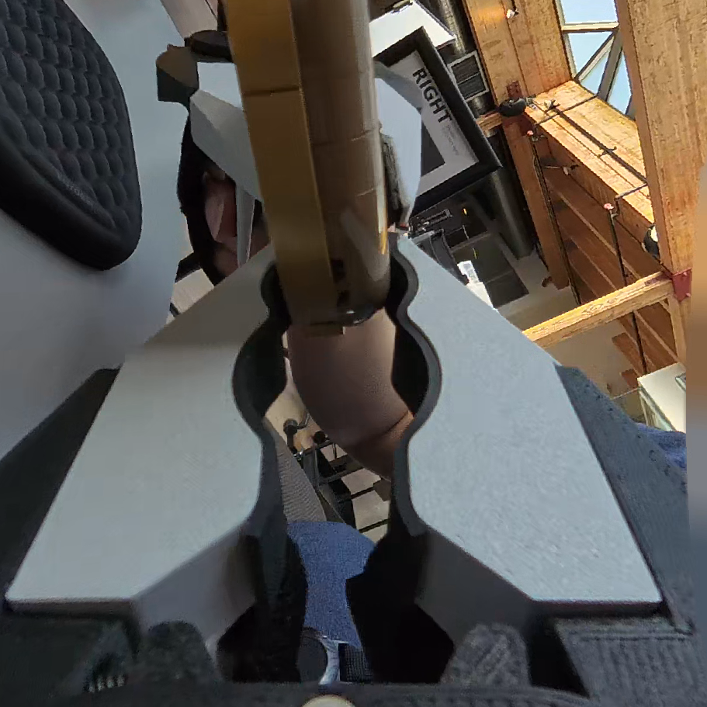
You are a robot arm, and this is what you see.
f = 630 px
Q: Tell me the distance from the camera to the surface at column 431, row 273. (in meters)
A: About 0.117 m from the camera.
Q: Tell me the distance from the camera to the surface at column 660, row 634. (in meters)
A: About 0.064 m from the camera.
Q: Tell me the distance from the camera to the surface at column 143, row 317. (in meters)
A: About 0.335 m from the camera.
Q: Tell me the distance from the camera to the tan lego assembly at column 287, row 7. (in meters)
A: About 0.075 m from the camera.
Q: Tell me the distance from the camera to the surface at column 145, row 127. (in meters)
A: About 0.449 m from the camera.
